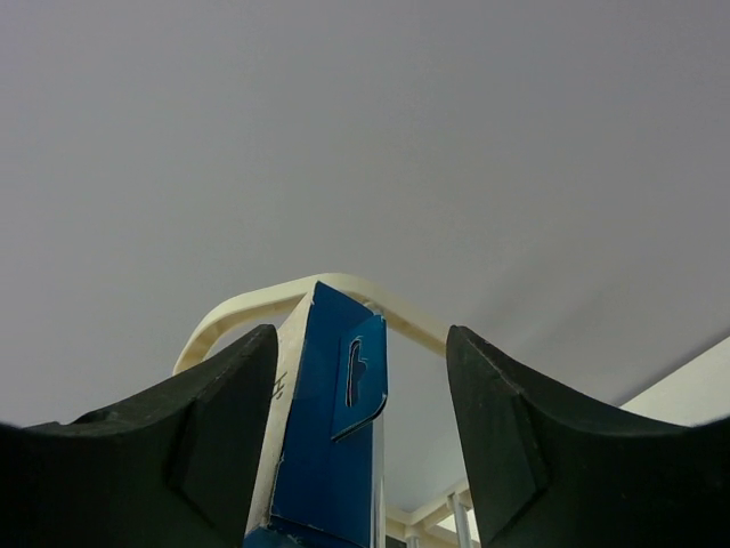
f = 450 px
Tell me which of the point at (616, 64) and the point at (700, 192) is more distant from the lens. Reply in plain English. The point at (700, 192) is the farther one.
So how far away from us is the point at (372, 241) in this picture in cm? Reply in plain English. Roughly 37.7 centimetres from the viewpoint.
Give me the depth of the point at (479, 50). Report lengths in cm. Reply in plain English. Depth: 29.4 centimetres.
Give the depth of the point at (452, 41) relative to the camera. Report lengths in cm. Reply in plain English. It's roughly 29.1 centimetres from the lens.
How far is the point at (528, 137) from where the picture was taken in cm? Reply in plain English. I'd say 32.5 centimetres.
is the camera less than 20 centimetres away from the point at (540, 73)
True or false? false
